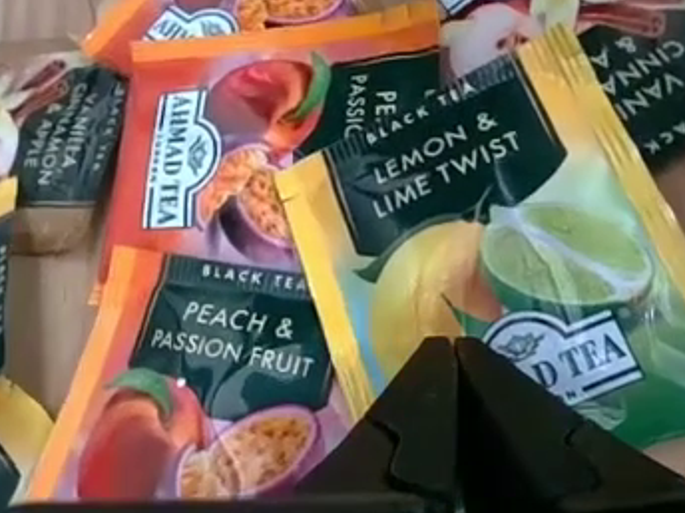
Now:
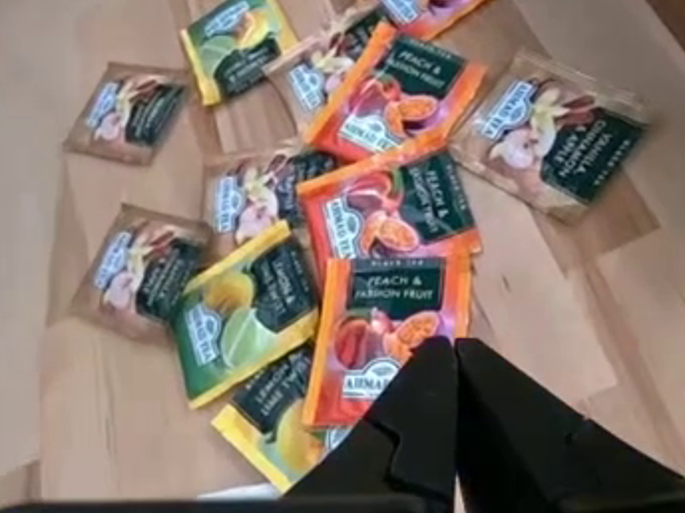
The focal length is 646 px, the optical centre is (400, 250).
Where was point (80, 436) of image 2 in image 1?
out of view
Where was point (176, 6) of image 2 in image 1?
out of view
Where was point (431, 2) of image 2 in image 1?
out of view
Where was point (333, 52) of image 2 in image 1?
out of view
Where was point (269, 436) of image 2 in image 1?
out of view
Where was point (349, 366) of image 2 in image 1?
out of view
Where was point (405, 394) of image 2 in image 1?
on the gripper
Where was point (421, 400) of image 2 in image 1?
on the gripper
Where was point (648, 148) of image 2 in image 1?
out of view
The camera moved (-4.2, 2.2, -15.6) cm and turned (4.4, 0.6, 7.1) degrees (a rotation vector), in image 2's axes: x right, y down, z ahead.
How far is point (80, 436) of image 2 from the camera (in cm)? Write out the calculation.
Same point in image 1: out of view, so can't triangulate
Depth by eye: about 31.1 cm
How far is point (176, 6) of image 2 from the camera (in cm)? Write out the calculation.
Same point in image 1: out of view, so can't triangulate
Depth by eye: about 42.8 cm
